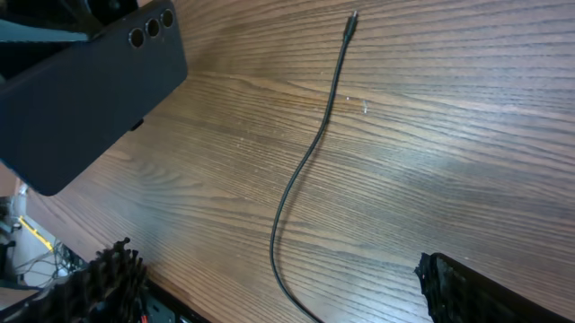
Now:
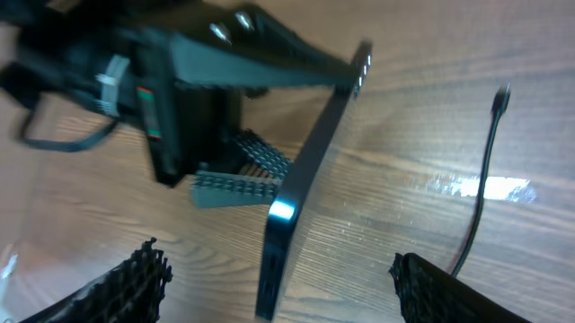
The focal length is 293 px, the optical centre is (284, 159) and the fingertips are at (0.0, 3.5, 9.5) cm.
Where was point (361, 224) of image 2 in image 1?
[250, 139]
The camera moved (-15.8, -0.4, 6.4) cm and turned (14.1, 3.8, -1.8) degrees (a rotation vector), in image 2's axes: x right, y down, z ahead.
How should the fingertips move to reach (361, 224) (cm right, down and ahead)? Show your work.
Match in image 1: (250, 139)
Lens distortion: small
Corrected for the turn = (250, 139) rotated by (-14.1, -3.8, 1.8) degrees = (229, 210)
Shift in x = 229 - 361 = -132 px
Pixels from centre = 229 - 284 = -55 px
Depth = (focal length * move right - pixels from centre * move ahead) / shift = (293 * (-15.8) - (-55) * 6.4) / (-132) = (-4629.4 - (-352)) / (-132) = -4277.4 / (-132) = 32.4 cm
Right of the camera = (x - centre x) * depth / focal length = (361 - 284) * 32.4 / 293 = 8.5 cm
Down from the camera = (y - centre y) * depth / focal length = (224 - 159) * 32.4 / 293 = 7.2 cm
From the fingertips = (right, down, depth) - fingertips = (8.5, 7.2, 32.4) - (0.0, 3.5, 9.5) = (8.5, 3.7, 22.9) cm
Would closing now pinch that exact spot? no
